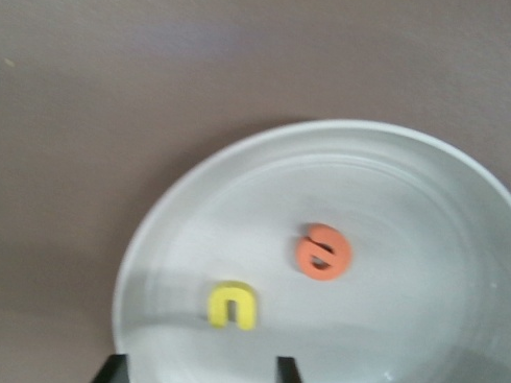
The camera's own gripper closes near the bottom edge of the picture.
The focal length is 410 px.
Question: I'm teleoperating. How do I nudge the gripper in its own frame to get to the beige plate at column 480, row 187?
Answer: 0.116 meters to the right, 0.077 meters up and 0.013 meters forward

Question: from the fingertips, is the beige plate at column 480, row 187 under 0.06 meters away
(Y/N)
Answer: N

